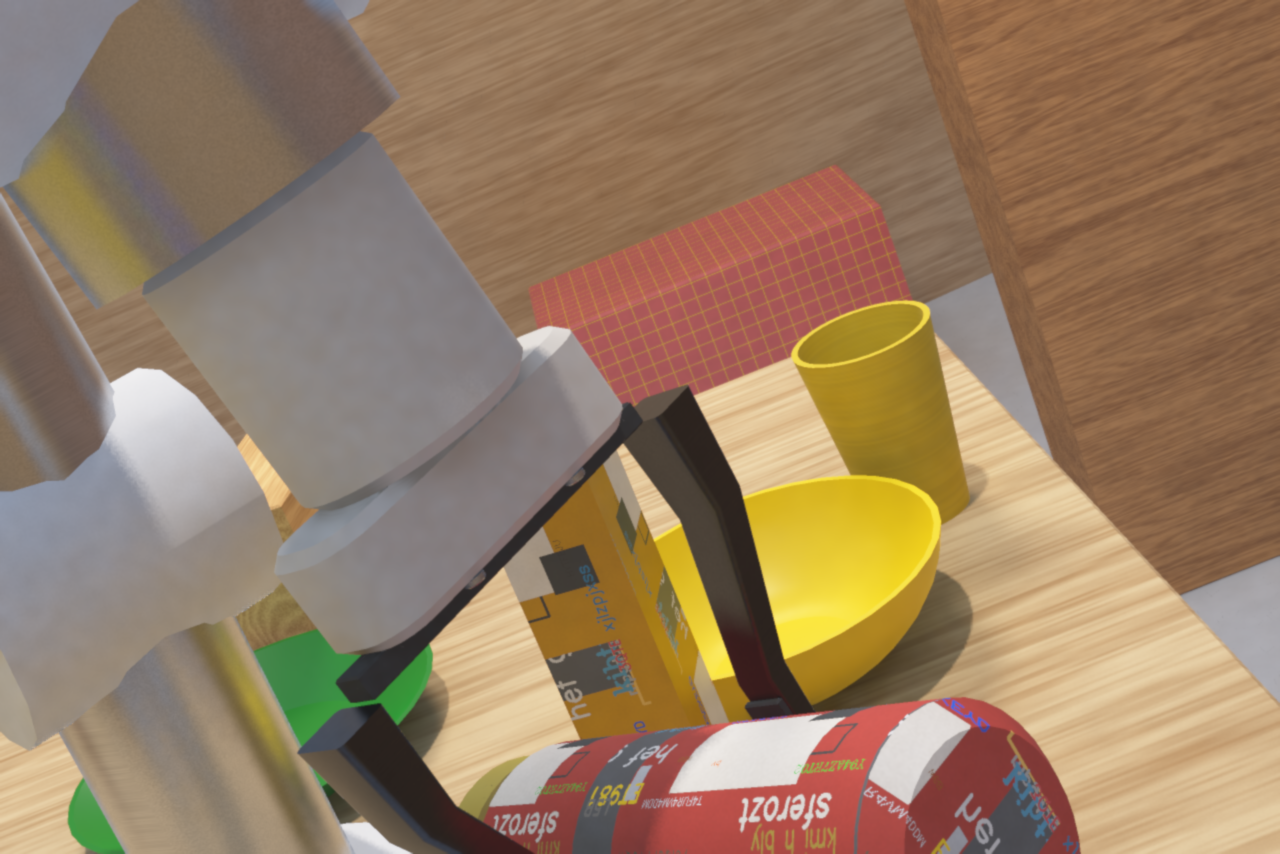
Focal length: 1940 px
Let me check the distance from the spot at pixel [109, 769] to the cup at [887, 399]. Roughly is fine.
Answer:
379 mm
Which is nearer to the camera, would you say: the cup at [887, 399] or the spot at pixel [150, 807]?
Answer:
the spot at pixel [150, 807]
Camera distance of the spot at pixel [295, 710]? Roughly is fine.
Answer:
967 mm
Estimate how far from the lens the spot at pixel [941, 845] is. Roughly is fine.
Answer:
357 mm
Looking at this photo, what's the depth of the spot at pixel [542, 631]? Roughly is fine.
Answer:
660 mm
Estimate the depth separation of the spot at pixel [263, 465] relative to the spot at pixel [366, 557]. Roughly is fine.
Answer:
686 mm
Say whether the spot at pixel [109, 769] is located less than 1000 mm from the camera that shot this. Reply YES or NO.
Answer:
YES
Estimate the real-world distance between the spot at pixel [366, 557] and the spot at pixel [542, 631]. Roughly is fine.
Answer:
301 mm
